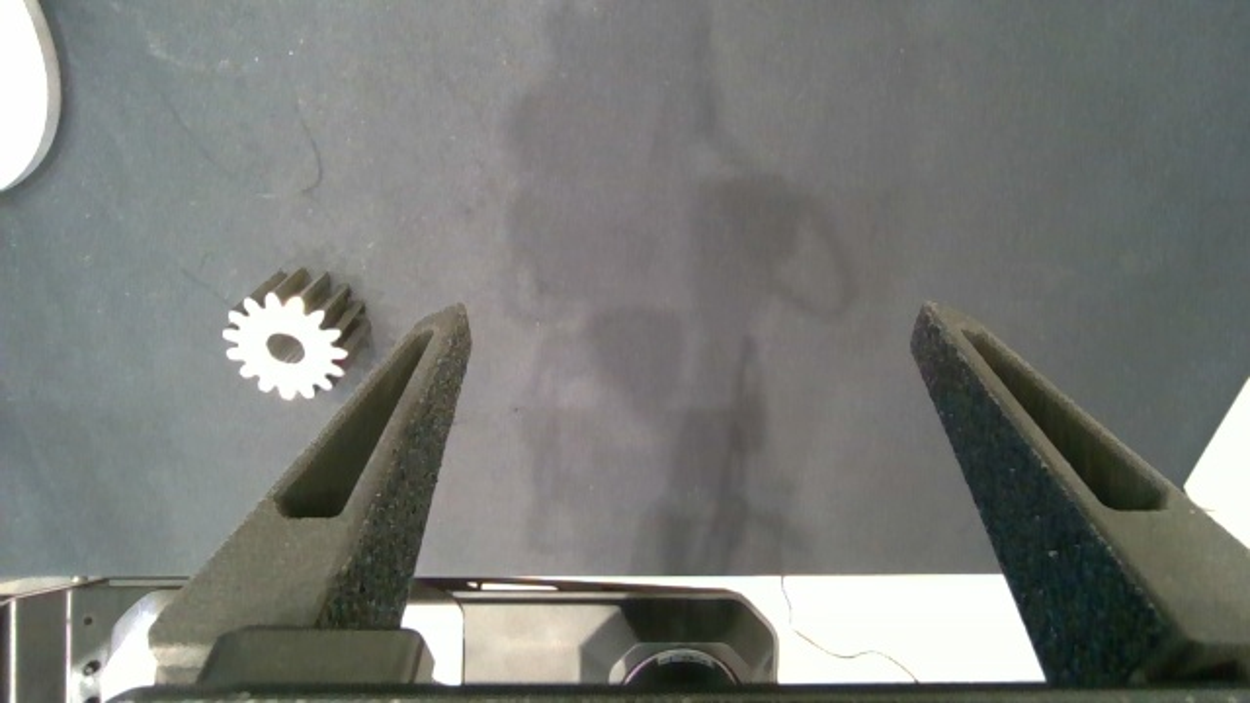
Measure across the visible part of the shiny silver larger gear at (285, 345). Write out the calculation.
True size ≈ 5.6 cm
Edges: (247, 378), (350, 291)
Size in pixels = √((350 - 247)² + (378 - 291)²) = 135 px
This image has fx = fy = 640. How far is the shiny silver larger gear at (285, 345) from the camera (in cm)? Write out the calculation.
Depth = focal length · true size / size in pixels = 640 · 5.6 / 135 = 26.5 cm
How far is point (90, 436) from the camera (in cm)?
32.0
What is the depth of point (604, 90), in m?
0.250
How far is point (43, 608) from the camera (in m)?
0.454
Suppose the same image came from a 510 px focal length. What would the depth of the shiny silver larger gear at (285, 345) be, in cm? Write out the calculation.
Depth = focal length · true size / size in pixels = 510 · 5.6 / 135 = 21.2 cm
